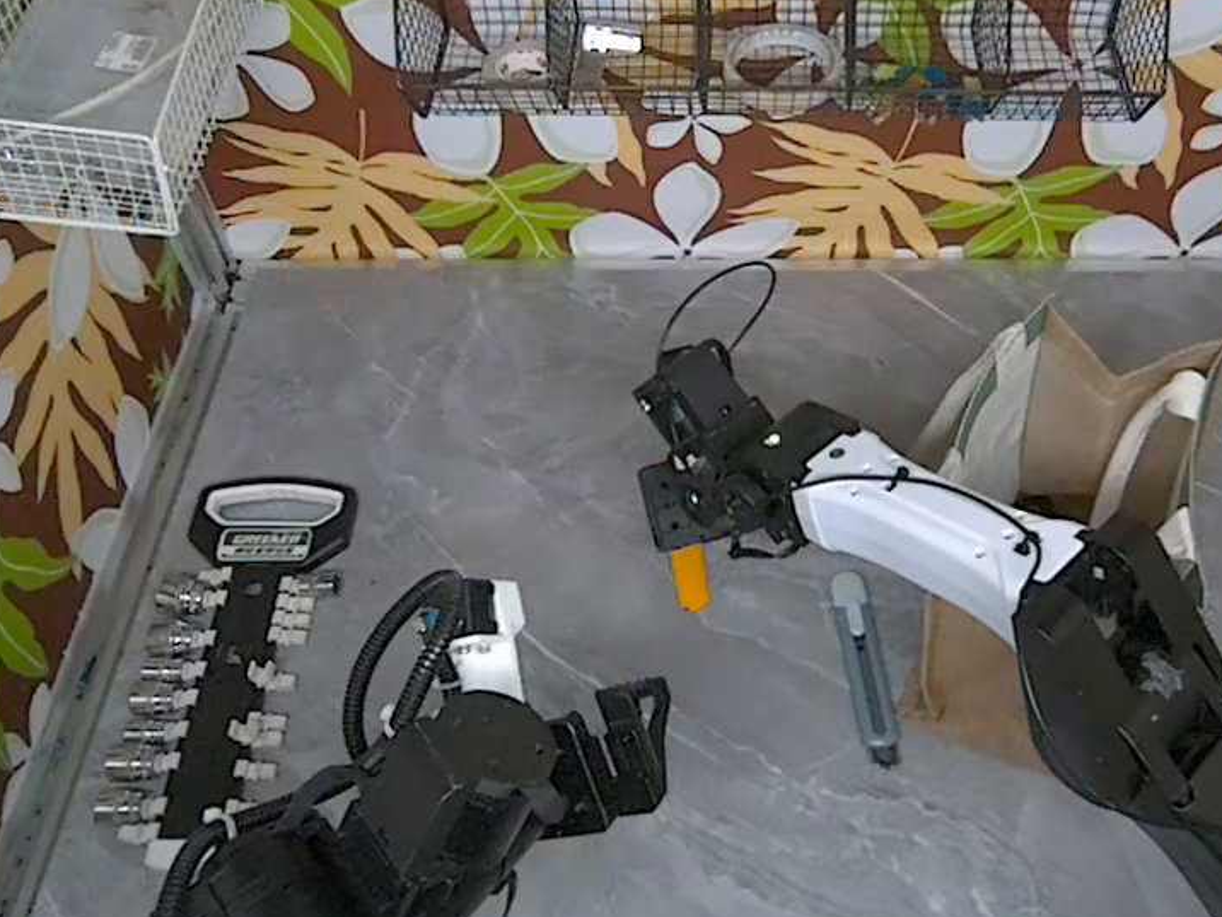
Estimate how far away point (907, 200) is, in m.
1.207
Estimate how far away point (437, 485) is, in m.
1.068
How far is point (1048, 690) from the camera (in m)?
0.615
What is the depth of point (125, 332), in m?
1.105
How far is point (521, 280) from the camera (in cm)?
122.6
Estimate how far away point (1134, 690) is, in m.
0.635
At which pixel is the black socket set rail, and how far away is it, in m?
(200, 702), 0.930 m
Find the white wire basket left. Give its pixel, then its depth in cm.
(64, 57), 86.1 cm
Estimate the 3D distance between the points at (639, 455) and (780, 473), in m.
0.351
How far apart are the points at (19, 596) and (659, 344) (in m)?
0.555
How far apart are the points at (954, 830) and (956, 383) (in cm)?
31.9
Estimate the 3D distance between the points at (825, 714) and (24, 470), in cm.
63.6
